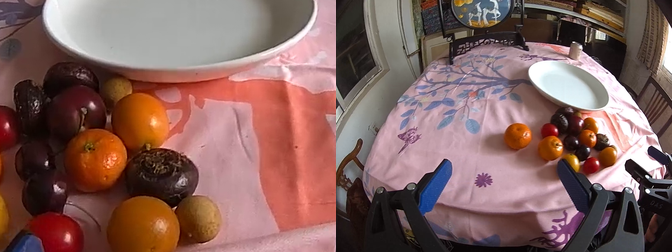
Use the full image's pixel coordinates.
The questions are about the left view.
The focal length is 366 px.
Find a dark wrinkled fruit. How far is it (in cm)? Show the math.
Location: (162, 176)
Endpoints: (126, 166), (197, 185)
Apparent size = √((197 − 126)² + (185 − 166)²) = 73 px
Actual size ≈ 4.1 cm
Depth = focal length × actual size / apparent size = 366 × 4.1 / 73 = 20.6 cm
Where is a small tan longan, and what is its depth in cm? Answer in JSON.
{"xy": [198, 219], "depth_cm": 18.1}
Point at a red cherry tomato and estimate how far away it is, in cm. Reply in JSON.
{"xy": [57, 236], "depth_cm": 16.8}
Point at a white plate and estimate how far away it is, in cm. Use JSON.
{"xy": [179, 13], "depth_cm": 33.9}
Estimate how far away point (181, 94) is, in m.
0.270
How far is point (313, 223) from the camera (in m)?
0.195
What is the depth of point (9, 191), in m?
0.208
